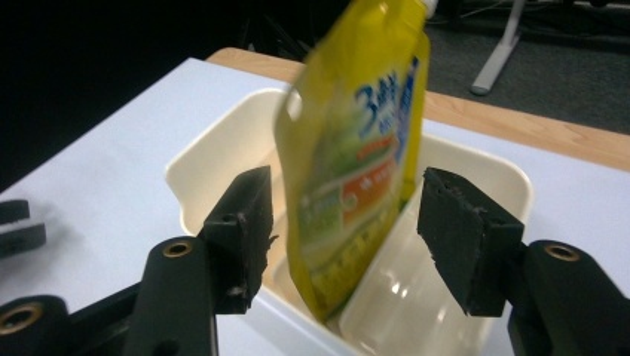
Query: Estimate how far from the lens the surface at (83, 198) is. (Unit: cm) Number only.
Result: 37.4
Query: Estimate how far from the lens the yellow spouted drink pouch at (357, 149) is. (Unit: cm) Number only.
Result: 15.9
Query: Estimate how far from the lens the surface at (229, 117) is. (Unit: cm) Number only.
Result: 28.5
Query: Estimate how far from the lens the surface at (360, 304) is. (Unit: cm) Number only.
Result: 23.9
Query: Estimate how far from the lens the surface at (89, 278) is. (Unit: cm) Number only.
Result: 30.3
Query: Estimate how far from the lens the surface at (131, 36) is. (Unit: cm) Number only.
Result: 96.7
